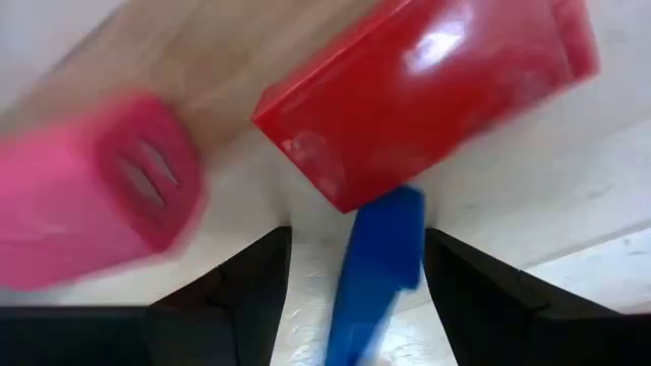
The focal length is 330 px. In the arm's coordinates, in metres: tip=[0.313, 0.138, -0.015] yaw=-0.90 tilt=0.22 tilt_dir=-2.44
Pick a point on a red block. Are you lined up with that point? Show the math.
Red block: pixel (441, 65)
Going straight down, the gripper lands at: (357, 241)
Error right in the picture ≈ 0.011 m
Error up in the picture ≈ 0.060 m
Picture right, in the arm's axes = (cos(yaw), sin(yaw)) = (cos(-0.90), sin(-0.90)) = (0.622, -0.783)
Picture up, in the arm's axes = (-sin(yaw), cos(yaw)) = (0.783, 0.622)
Move = error right × picture right + error up × picture up = 0.011 × (0.622, -0.783) + 0.060 × (0.783, 0.622) = (0.054, 0.029) m
Goal = tip + move = (0.313, 0.138) + (0.054, 0.029) = (0.367, 0.167) m
Length of the move = √(0.054² + 0.029²) = 0.061 m
Lined up (within 0.02 m)? 0.061 ≥ 0.02, so no
